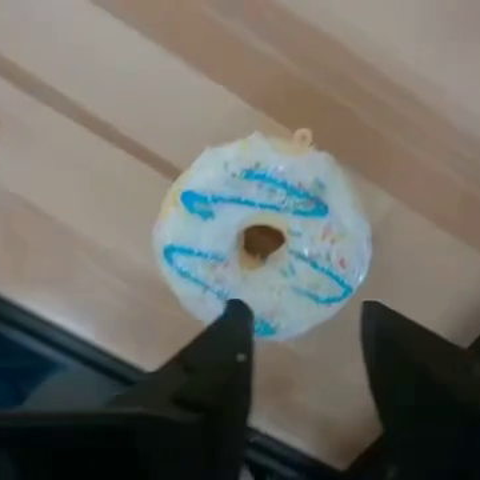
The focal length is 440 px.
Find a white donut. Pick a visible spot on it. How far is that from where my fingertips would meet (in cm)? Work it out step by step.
Where the fingertips would meet: at (311, 320), depth ≈ 10.9 cm
White donut: at (260, 180), depth ≈ 13.6 cm
Ahead = object depth - fingertip depth = 13.6 - 10.9 = 2.7 cm
Right of the fingertips ≈ -1.3 cm
Down from the fingertips ≈ -3.9 cm
Total distance = √(ahead² + right² + down²) = √(2.7² + (-1.3)² + (-3.9)²) = 4.9 cm
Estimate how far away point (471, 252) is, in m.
0.193
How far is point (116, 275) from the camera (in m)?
0.202
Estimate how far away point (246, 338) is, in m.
0.088
